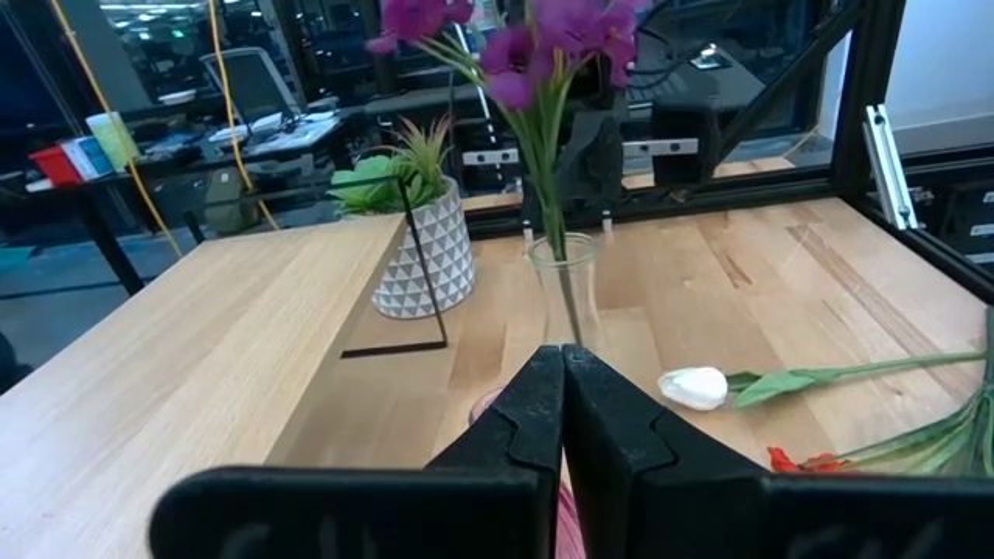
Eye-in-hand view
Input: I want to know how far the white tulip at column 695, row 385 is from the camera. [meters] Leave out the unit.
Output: 0.370
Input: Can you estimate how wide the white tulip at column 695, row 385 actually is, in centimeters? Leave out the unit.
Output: 2.9
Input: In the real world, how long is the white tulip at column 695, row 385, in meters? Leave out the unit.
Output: 0.047
